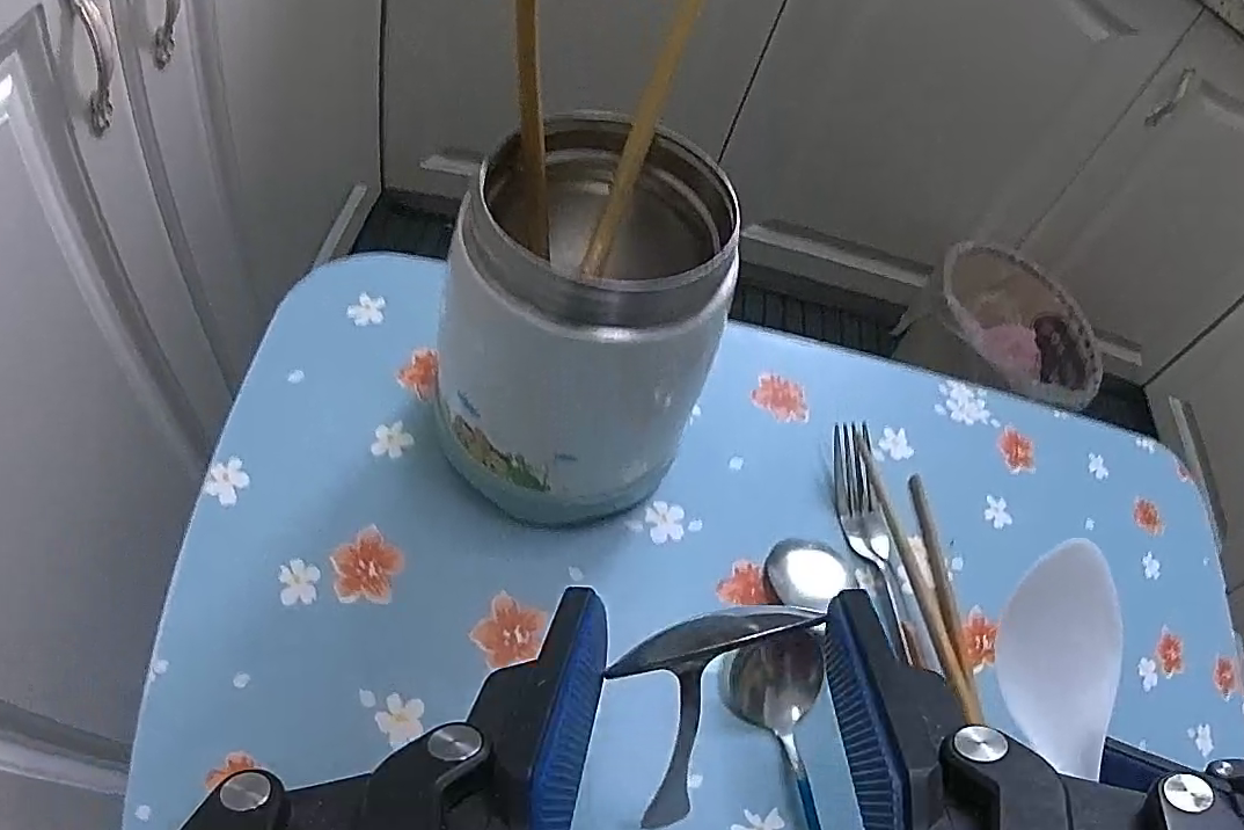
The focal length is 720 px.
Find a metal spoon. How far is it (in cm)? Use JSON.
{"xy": [769, 686], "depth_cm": 26.0}
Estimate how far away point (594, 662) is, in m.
0.11
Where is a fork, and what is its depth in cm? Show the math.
Location: (866, 529)
Edges: (834, 444), (912, 650)
Apparent size = sqrt((912 - 834)^2 + (650 - 444)^2) = 220 px
Physical size ≈ 10.2 cm
Distance from the camera = focal length * physical size / apparent size = 720 * 10.2 / 220 = 33.4 cm
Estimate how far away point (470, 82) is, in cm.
77.4
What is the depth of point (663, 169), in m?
0.23
